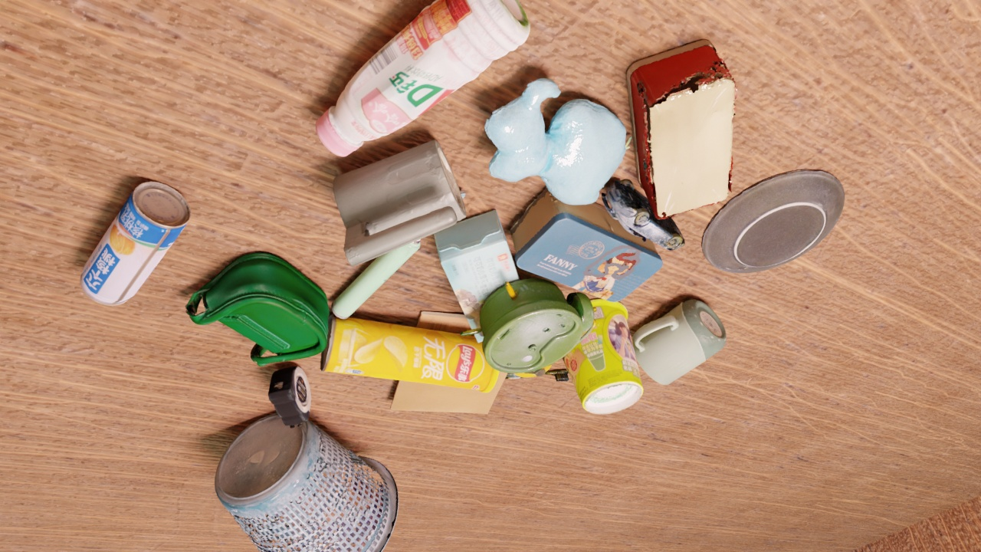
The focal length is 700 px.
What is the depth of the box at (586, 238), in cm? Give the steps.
Endpoints: (518, 218), (658, 270)
Real size: about 16.8 cm
Size in the image = sqrt((658 - 518)^2 + (270 - 218)^2) = 149 px
Depth = focal length * real size / size in the image = 700 * 16.8 / 149 = 78.9 cm
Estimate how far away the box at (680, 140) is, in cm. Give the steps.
Endpoints: (674, 47), (696, 208)
Real size: about 15.8 cm
Size in the image = sqrt((696 - 674)^2 + (208 - 47)^2) = 162 px
Depth = focal length * real size / size in the image = 700 * 15.8 / 162 = 68.3 cm
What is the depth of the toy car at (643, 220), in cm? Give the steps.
Endpoints: (606, 184), (676, 249)
Real size: about 10.6 cm
Size in the image = sqrt((676 - 606)^2 + (249 - 184)^2) = 96 px
Depth = focal length * real size / size in the image = 700 * 10.6 / 96 = 77.3 cm
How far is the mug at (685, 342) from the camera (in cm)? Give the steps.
Endpoints: (639, 365), (717, 316)
Real size: about 12.7 cm
Size in the image = sqrt((717 - 639)^2 + (365 - 316)^2) = 92 px
Depth = focal length * real size / size in the image = 700 * 12.7 / 92 = 96.6 cm
